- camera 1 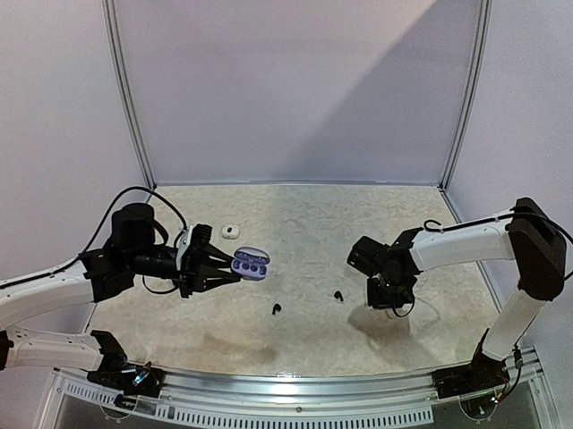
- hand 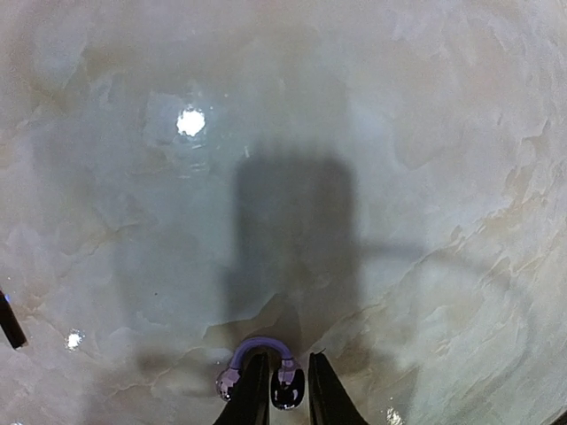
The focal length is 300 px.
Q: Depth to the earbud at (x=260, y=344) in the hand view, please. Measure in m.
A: 0.095
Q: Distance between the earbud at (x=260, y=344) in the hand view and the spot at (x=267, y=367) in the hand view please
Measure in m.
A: 0.010
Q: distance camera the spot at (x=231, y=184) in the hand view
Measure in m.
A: 0.088
